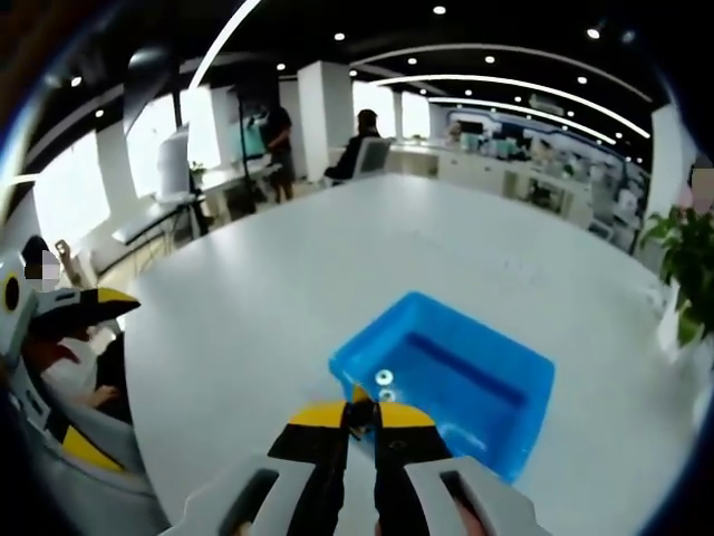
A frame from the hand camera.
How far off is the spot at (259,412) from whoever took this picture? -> 7.4 inches.
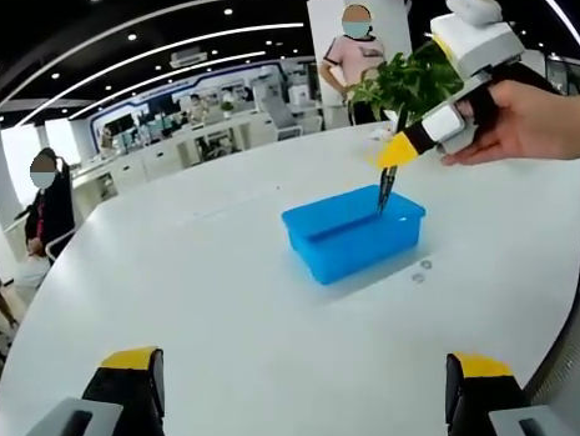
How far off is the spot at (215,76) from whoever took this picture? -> 185.0 inches.
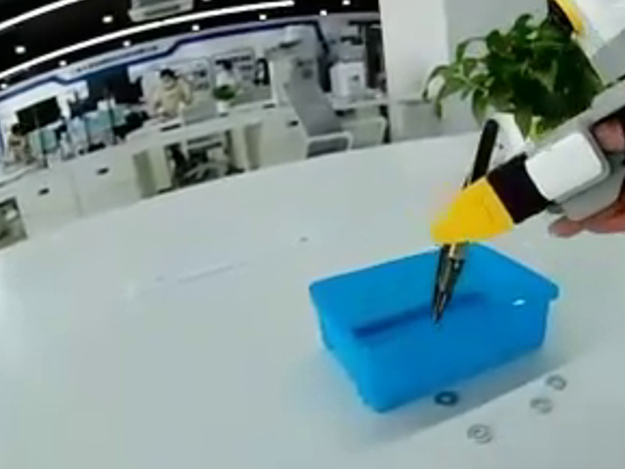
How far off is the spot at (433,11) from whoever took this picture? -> 107.0 inches.
